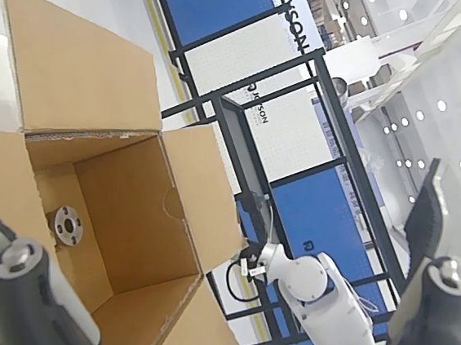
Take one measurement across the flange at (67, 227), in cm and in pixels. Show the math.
Real size ≈ 5.8 cm
Opposite edges: (61, 206), (73, 246)
Size in pixels = √((73 − 61)² + (246 − 206)²) = 42 px
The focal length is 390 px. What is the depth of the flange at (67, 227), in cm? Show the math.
Depth = focal length × real size / size in pixels = 390 × 5.8 / 42 = 53.9 cm
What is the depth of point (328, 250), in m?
3.259
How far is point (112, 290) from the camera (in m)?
0.612
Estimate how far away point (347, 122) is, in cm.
113.8
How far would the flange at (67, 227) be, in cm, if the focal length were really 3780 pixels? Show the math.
Depth = focal length × real size / size in pixels = 3780 × 5.8 / 42 = 522.0 cm
